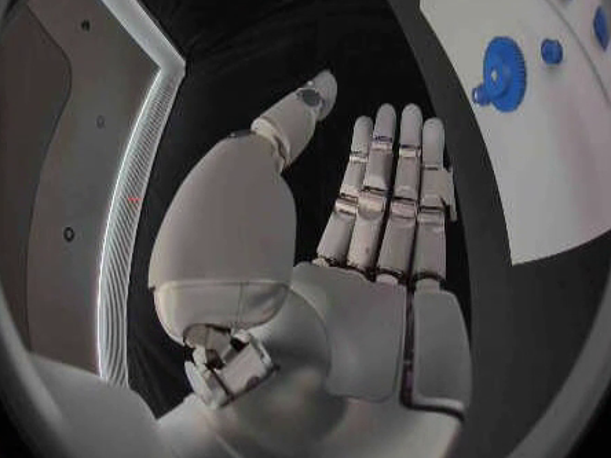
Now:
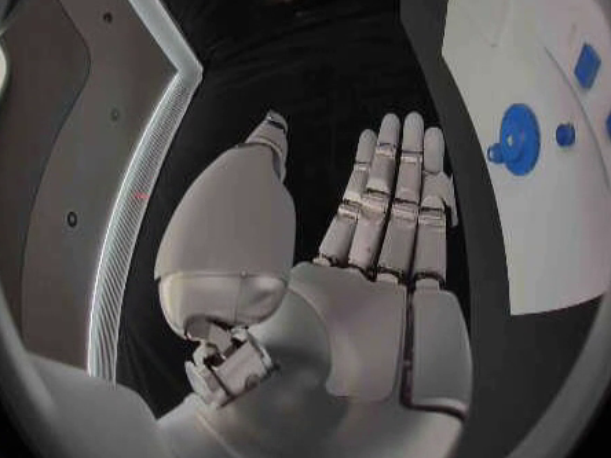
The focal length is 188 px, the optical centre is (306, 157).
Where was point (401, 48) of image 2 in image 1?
[383, 17]
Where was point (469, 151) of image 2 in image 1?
[457, 106]
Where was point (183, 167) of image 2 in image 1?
[173, 163]
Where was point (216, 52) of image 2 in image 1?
[198, 44]
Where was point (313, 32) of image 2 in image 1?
[293, 10]
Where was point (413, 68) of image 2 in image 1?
[396, 34]
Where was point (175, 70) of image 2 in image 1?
[157, 68]
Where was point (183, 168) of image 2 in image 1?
[173, 164]
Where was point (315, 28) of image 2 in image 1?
[296, 6]
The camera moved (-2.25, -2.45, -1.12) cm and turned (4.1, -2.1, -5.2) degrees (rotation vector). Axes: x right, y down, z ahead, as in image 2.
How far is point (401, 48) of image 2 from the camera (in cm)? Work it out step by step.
Same point in image 1: (383, 17)
Lens distortion: too large to triangulate
Estimated depth ≈ 86.9 cm
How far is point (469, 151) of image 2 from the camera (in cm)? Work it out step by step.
Same point in image 1: (457, 106)
Lens distortion: too large to triangulate
Estimated depth ≈ 25.8 cm
